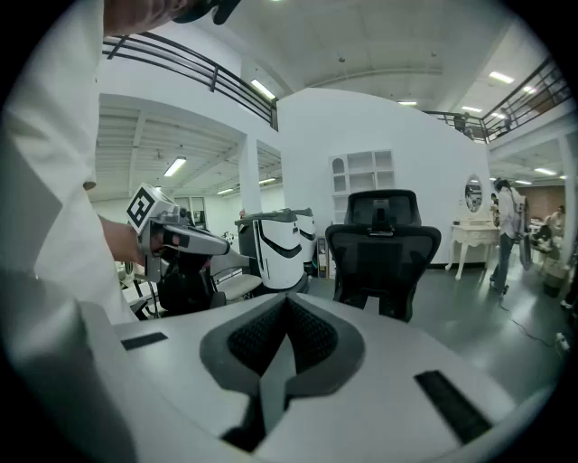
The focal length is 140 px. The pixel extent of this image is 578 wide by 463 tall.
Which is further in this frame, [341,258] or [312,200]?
[312,200]

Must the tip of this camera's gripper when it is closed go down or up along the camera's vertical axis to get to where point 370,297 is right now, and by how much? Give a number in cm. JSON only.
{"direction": "down", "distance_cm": 34.0}

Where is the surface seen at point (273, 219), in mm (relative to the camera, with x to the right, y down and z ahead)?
(-167, -88, 1388)

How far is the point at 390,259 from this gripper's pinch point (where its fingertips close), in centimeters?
61.8

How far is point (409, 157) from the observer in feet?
4.808

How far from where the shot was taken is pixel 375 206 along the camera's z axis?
457 mm

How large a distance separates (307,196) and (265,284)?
1.733 meters

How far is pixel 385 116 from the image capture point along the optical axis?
1505mm

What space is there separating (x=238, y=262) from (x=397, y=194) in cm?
146.2

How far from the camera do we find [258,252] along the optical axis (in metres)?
1.441

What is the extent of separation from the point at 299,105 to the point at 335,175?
1792 mm

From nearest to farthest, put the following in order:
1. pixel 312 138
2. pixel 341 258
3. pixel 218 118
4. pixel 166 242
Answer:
pixel 166 242, pixel 341 258, pixel 218 118, pixel 312 138

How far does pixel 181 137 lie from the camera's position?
5.785 feet

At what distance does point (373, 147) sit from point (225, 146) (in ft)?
9.411

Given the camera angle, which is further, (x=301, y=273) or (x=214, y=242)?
(x=301, y=273)

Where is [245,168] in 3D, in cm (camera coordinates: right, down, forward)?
(-69.4, -92.9, 198.8)

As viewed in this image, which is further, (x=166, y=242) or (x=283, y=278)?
(x=283, y=278)

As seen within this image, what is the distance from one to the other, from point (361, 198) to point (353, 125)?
212.5 centimetres

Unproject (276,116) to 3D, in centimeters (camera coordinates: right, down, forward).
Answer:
(-28.9, -256.2, 261.2)

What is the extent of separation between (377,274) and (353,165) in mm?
1948

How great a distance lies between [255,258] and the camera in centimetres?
146.6

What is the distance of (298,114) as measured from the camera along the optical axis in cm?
229.3

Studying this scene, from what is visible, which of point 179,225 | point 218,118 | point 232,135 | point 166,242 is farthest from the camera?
point 232,135

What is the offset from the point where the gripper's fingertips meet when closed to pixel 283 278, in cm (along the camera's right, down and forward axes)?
(-6.0, 49.2, 129.2)

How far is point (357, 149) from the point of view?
1872 mm

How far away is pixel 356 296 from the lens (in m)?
0.710

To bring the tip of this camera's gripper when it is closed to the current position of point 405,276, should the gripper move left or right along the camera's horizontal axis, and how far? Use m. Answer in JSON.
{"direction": "right", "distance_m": 0.544}
